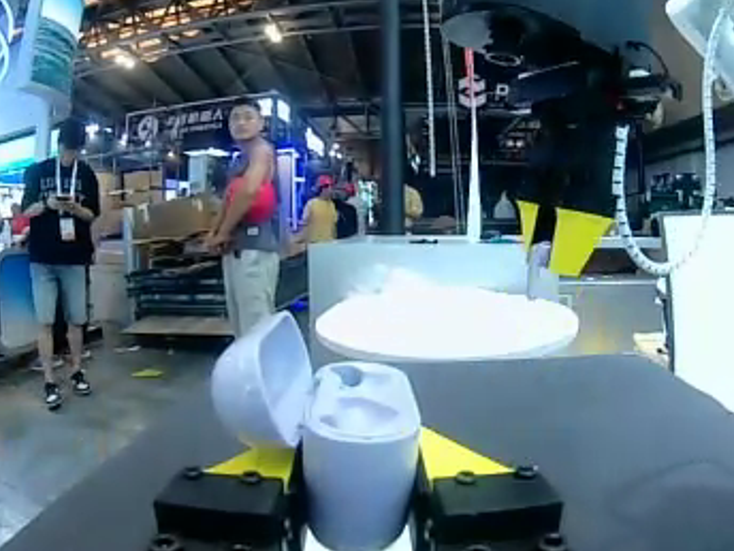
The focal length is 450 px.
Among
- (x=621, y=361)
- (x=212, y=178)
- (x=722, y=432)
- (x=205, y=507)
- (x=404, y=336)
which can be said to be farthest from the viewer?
(x=212, y=178)

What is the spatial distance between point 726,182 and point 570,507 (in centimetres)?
493.4

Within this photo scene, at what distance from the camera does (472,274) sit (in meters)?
1.46

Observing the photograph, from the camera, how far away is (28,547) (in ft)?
0.66

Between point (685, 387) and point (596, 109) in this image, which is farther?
point (685, 387)

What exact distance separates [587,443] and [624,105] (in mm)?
336

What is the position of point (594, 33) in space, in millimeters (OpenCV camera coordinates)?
(106, -111, 166)

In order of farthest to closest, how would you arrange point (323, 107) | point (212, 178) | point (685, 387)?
point (323, 107), point (212, 178), point (685, 387)

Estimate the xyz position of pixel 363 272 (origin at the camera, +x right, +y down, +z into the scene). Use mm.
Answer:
(-10, -10, 1457)

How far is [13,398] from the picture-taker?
1844mm

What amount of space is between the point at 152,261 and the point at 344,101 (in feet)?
12.34

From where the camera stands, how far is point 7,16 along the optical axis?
240.3 centimetres

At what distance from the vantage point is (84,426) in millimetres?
1687

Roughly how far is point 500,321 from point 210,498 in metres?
0.99

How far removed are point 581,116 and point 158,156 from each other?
5832 millimetres

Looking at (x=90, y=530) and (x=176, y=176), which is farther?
(x=176, y=176)

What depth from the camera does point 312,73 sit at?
5.73 m

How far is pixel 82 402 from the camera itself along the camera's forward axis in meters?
1.93

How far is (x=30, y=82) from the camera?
224.2 centimetres

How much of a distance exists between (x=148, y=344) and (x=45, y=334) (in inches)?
46.57

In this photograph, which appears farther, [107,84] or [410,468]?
[107,84]

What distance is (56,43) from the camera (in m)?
2.41

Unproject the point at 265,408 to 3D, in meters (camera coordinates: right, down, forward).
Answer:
(-0.022, 0.029, 0.094)
